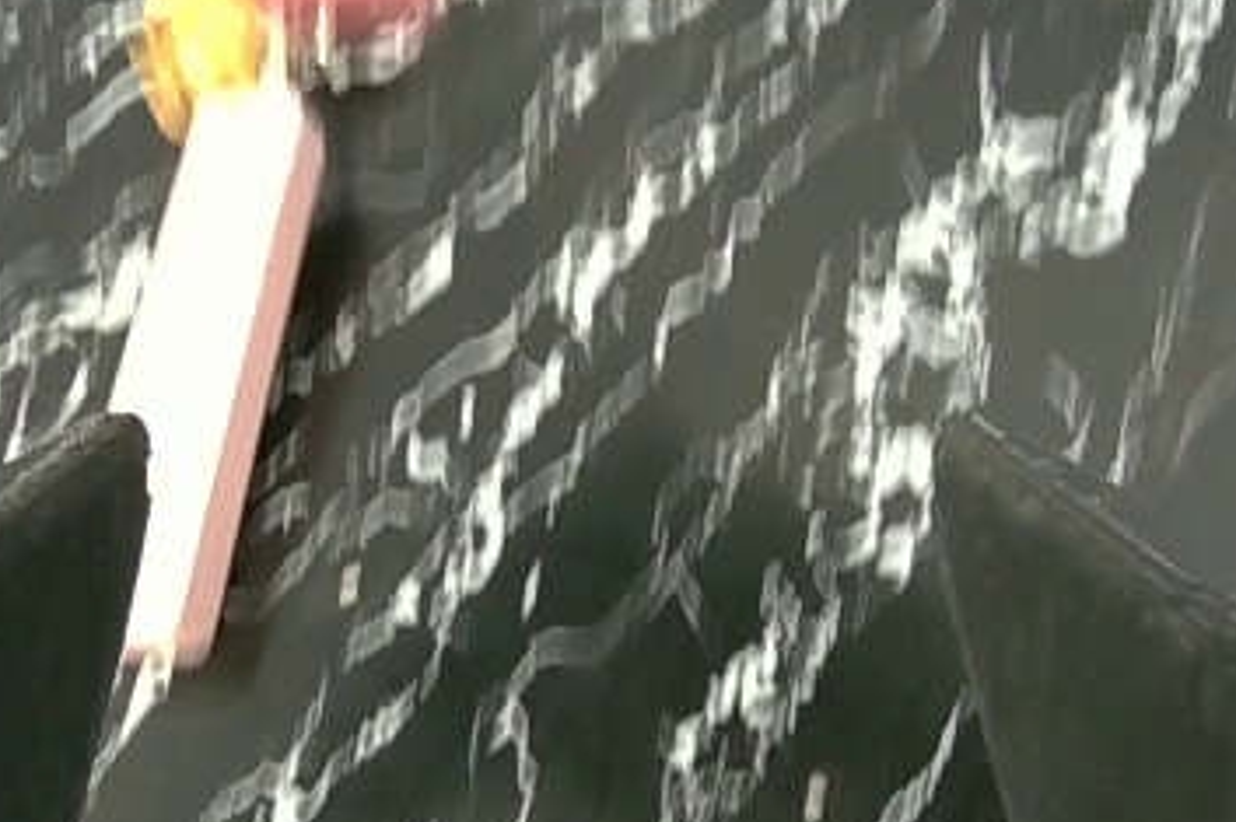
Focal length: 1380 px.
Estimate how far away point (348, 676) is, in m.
0.41
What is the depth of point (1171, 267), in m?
0.43
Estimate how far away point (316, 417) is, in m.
0.47
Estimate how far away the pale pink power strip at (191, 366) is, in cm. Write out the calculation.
Real span ~ 5.0 cm
Edges: (125, 351), (268, 384)
Span in the image = sqrt((268 - 125)**2 + (384 - 351)**2) = 147 px
Depth = focal length * real span / span in the image = 1380 * 5.0 / 147 = 46.9 cm
